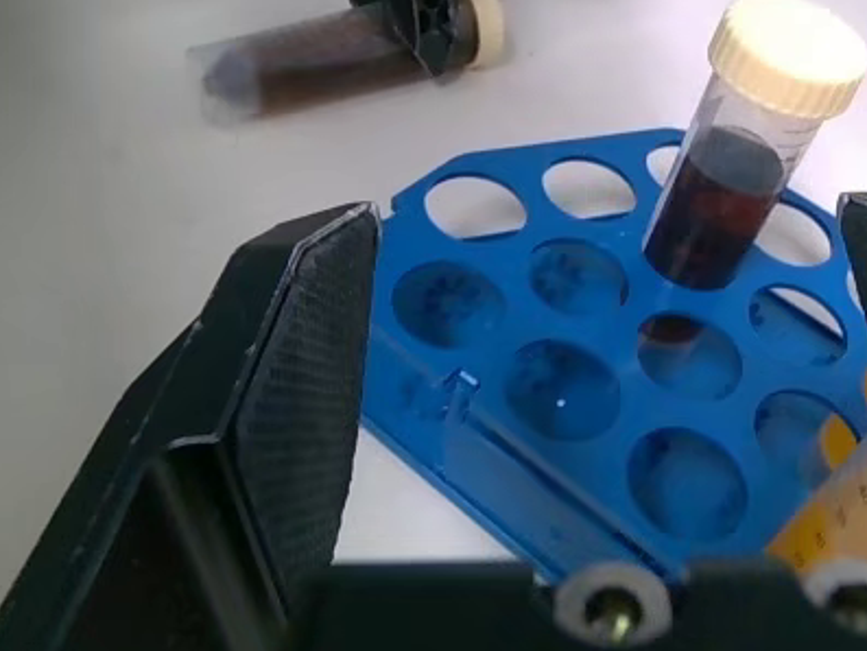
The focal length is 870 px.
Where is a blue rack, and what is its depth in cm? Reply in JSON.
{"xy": [597, 442], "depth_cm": 19.5}
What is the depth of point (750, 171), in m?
0.21
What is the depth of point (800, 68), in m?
0.18
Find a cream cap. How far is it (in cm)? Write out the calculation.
Position in the image: (785, 53)
Edge pixels: (718, 24), (859, 85)
Size in pixels = √((859 - 718)² + (85 - 24)²) = 154 px
True size ≈ 3.2 cm
Distance from the camera = focal length × true size / size in pixels = 870 × 3.2 / 154 = 18.1 cm
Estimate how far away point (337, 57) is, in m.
0.31
